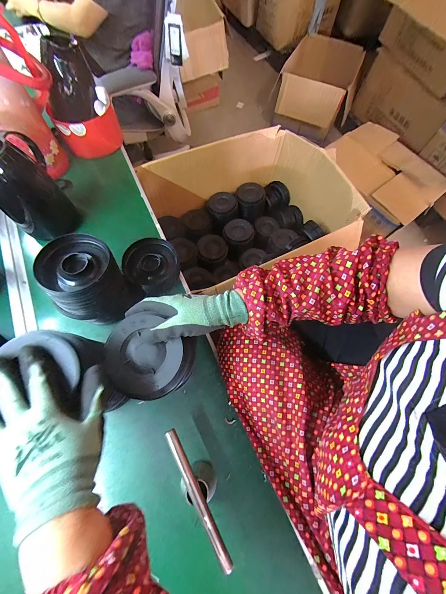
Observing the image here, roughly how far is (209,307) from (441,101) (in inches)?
79.28

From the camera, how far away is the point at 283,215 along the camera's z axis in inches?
38.87

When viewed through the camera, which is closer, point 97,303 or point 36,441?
point 36,441

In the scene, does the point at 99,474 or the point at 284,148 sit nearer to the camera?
the point at 99,474

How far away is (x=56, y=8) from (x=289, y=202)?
1109 millimetres

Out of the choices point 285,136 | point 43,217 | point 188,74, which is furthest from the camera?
point 188,74

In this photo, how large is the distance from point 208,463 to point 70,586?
0.936 feet

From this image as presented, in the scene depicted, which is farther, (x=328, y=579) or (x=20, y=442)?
(x=328, y=579)

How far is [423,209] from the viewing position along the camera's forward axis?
4.043 feet

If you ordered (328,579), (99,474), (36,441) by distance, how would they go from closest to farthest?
(36,441)
(328,579)
(99,474)

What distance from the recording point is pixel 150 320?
1.145ft

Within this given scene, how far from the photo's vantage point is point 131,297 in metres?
0.48

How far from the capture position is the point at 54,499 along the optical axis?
0.677 feet

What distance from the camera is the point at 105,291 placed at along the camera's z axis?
44.4 cm

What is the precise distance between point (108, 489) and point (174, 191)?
2.877ft

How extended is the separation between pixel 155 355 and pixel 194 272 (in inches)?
20.42

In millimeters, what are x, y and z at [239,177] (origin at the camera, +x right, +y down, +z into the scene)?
(70, -496, 985)

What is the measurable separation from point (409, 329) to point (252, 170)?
35.16 inches

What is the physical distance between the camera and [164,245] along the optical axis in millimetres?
557

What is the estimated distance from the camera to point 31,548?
0.19 metres

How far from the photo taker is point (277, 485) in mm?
370

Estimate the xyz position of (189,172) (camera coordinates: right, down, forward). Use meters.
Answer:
(-0.123, -0.463, 0.879)

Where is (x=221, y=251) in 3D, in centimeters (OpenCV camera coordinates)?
(-0.6, -17.8, 92.3)
